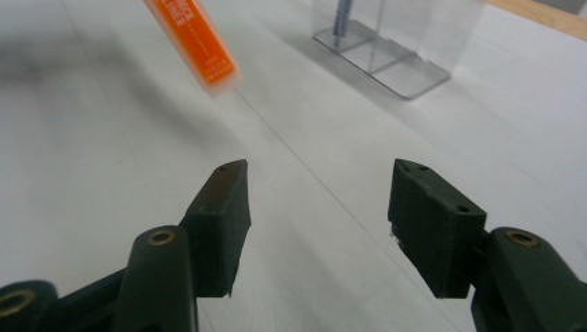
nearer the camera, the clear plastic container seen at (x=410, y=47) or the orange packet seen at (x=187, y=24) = orange packet
